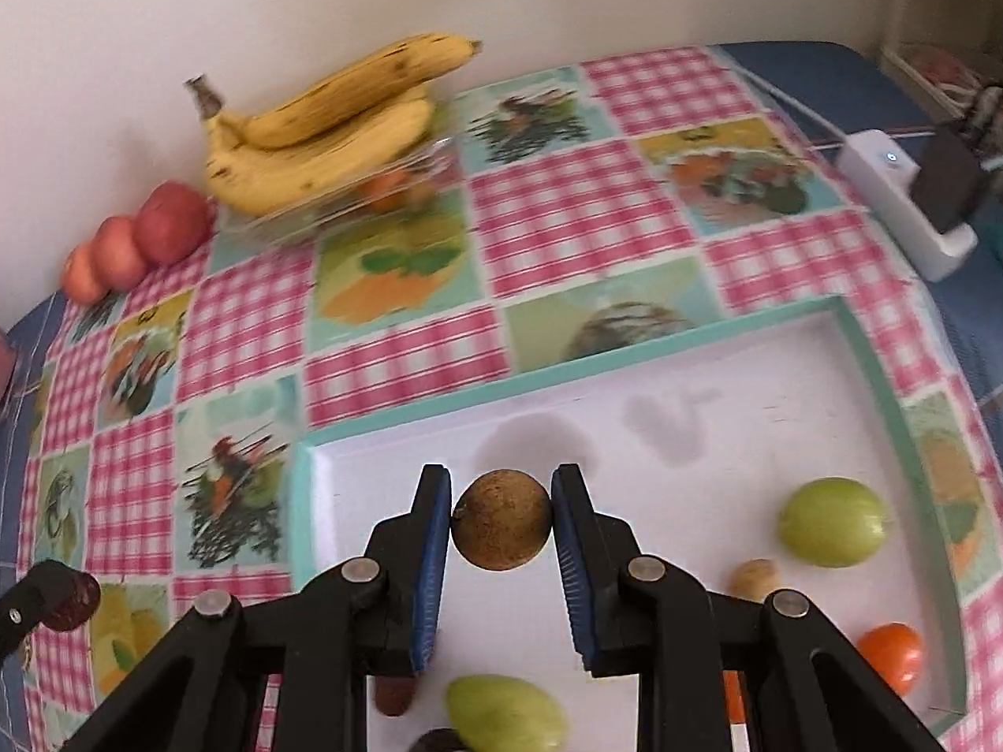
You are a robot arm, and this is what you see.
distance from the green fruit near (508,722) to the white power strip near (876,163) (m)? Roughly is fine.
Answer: about 0.37 metres
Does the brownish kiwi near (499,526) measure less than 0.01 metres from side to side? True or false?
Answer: false
